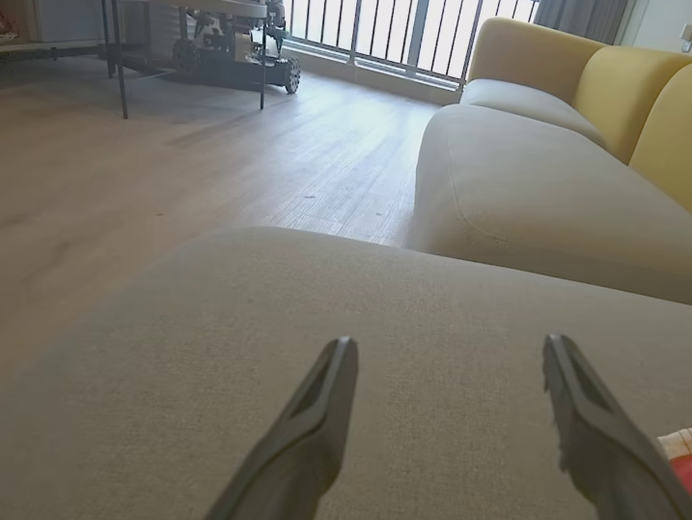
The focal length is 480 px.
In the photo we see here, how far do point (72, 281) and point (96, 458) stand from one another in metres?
0.891

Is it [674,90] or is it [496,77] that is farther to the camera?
[496,77]

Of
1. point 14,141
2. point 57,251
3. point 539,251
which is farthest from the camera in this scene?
point 14,141

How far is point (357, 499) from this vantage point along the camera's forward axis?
22.6cm

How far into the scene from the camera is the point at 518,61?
2363mm

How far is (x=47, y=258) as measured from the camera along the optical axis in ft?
3.608

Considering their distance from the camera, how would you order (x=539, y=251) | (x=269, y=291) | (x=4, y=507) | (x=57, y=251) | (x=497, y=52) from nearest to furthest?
(x=4, y=507)
(x=269, y=291)
(x=539, y=251)
(x=57, y=251)
(x=497, y=52)

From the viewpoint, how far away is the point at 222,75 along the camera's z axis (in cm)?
254.6

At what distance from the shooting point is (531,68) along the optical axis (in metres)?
2.337

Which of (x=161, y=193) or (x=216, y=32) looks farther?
(x=216, y=32)

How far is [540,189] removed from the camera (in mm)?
784

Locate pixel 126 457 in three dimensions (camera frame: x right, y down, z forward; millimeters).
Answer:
(-106, 97, 251)

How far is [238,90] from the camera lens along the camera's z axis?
101.10 inches

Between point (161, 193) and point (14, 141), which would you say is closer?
point (161, 193)

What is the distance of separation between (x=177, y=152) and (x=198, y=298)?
143.9 centimetres

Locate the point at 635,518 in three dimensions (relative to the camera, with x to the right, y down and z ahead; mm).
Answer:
(39, 35, 56)

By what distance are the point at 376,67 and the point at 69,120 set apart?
2.130 m

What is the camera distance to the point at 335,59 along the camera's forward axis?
3404 mm

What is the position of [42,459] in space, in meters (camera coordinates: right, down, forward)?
(-0.146, 0.097, 0.254)

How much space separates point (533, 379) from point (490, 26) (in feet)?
8.420

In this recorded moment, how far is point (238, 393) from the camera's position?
0.288m

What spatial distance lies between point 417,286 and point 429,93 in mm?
3094

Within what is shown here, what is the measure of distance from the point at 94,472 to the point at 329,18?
11.824 ft
